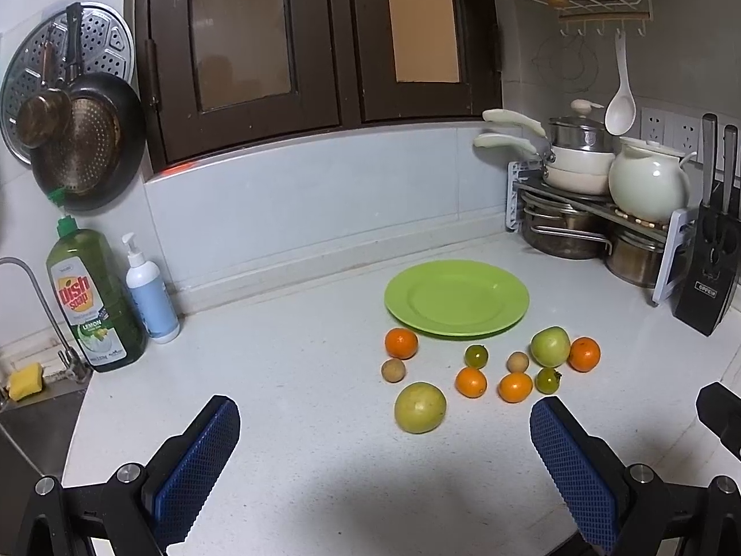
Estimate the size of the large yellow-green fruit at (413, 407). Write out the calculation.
True span ≈ 4.9 cm
Edge pixels: (394, 407), (445, 407)
Span in the image = 445 - 394 = 51 px
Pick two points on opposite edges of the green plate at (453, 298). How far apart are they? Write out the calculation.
True span ≈ 22.1 cm
Edge pixels: (384, 298), (529, 298)
Span in the image = 529 - 384 = 145 px
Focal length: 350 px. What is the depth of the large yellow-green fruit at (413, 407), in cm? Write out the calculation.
Depth = focal length × true span / span in the image = 350 × 4.9 / 51 = 33.6 cm
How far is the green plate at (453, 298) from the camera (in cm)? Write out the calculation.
Depth = focal length × true span / span in the image = 350 × 22.1 / 145 = 53.3 cm
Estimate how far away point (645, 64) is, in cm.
45.9
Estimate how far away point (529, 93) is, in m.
0.66
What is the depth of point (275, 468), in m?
0.31
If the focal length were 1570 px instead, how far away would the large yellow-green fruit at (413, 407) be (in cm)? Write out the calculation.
Depth = focal length × true span / span in the image = 1570 × 4.9 / 51 = 150.8 cm
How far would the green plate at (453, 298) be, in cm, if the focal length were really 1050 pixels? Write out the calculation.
Depth = focal length × true span / span in the image = 1050 × 22.1 / 145 = 160.0 cm
